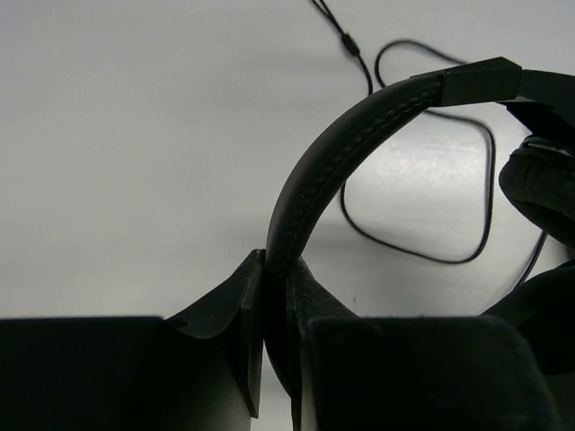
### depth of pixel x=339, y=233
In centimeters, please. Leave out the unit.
30.7

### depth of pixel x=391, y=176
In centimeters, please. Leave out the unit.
30.6

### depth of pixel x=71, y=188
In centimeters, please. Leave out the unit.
32.7

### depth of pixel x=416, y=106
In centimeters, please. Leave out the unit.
10.4

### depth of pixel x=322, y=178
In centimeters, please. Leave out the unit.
10.7

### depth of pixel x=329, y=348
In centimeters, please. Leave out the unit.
3.2

